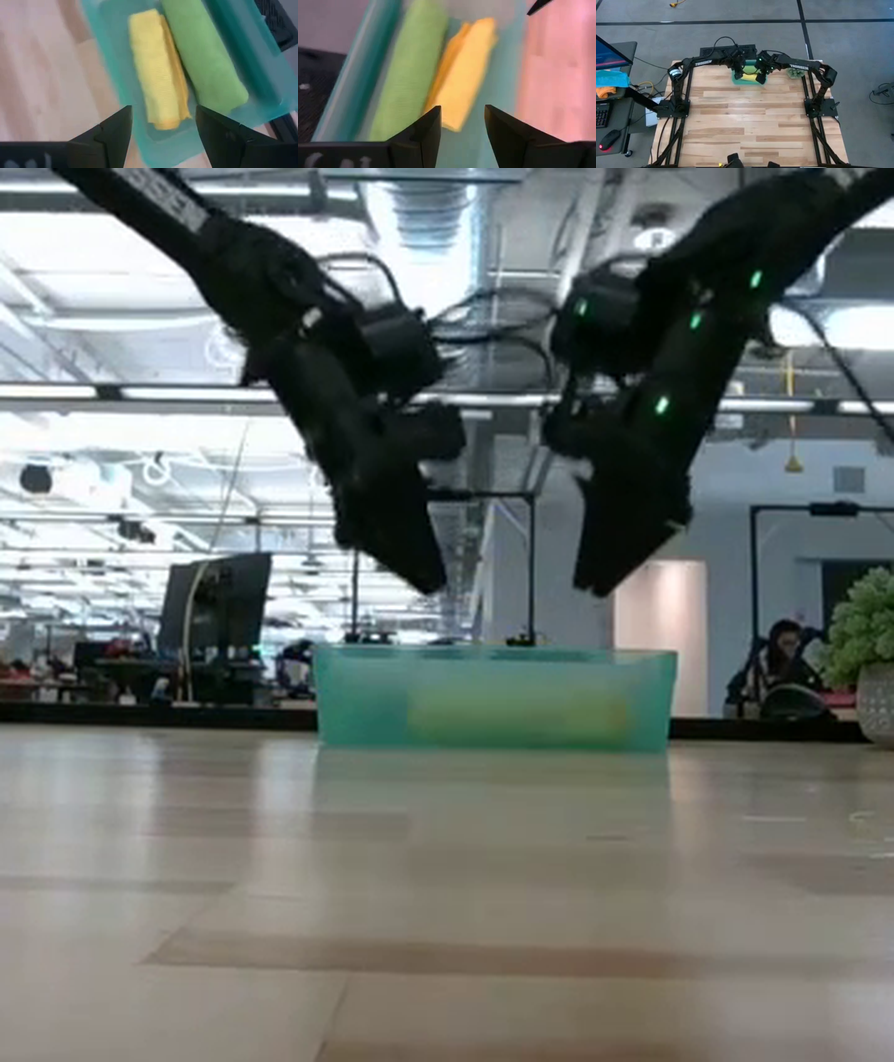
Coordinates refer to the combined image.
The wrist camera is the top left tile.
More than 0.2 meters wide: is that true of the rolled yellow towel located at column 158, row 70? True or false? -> False.
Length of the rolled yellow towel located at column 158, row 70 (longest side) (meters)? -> My estimate is 0.157 meters.
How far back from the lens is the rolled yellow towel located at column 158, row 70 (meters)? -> Estimated at 0.193 meters.
